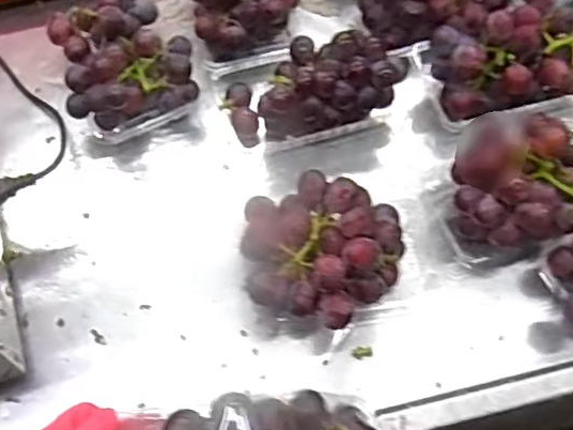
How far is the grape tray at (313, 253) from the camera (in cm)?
55.9
